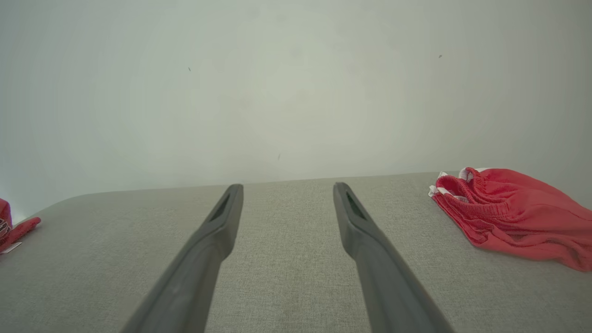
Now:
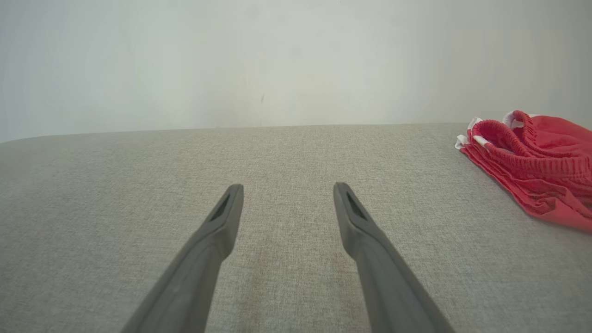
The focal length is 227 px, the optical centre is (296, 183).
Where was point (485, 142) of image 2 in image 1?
[445, 192]
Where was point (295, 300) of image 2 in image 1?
[309, 303]
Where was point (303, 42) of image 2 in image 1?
[310, 115]
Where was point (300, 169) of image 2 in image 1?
[311, 217]
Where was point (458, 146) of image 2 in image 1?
[430, 194]
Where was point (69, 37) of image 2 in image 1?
[131, 116]
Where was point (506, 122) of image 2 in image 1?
[461, 176]
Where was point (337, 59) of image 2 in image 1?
[337, 125]
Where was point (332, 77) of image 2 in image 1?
[334, 138]
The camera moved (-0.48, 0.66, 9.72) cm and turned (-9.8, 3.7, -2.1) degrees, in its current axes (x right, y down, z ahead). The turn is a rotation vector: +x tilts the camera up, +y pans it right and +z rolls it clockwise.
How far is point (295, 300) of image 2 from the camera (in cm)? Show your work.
Match in image 1: (309, 303)
Lens distortion: small
With the camera's turn undone = (309, 303) rotated by (9.8, -3.7, 2.1) degrees = (290, 257)
Shift in y = 257 - 300 = -43 px
Pixels from centre = 257 - 183 = 74 px
Depth = (focal length * move down - pixels from centre * move ahead) / shift = (227 * 0.66 - 74 * 9.72) / (-43) = (149.82 - 719.28) / (-43) = -569.46 / (-43) = 13.2 cm
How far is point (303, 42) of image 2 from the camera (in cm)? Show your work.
Match in image 1: (310, 115)
Lens distortion: small
With the camera's turn undone = (310, 115) rotated by (9.8, -3.7, 2.1) degrees = (299, 71)
Shift in y = 71 - 42 = 29 px
Pixels from centre = 71 - 183 = -112 px
Depth = (focal length * move down - pixels from centre * move ahead) / shift = (227 * 0.66 - (-112) * 9.72) / 29 = (149.82 - (-1088.64)) / 29 = 1238.46 / 29 = 42.7 cm
